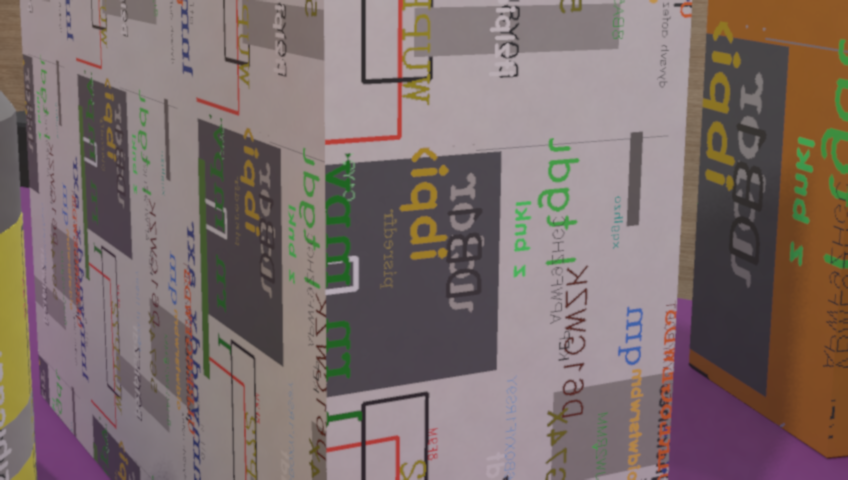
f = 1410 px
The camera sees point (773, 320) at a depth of 32 centimetres.
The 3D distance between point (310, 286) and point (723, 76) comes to 18 centimetres.
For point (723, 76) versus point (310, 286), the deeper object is point (723, 76).
